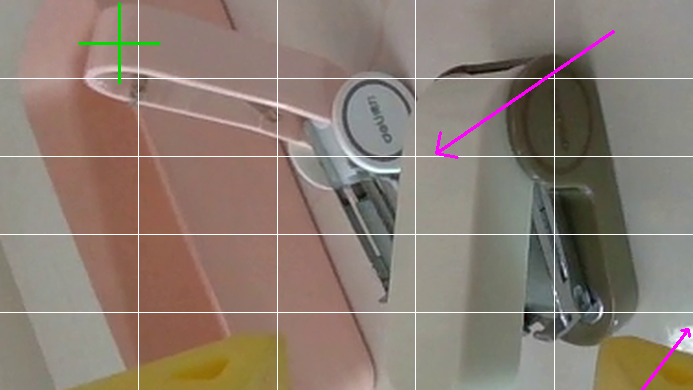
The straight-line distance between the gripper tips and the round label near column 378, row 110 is 4 in.
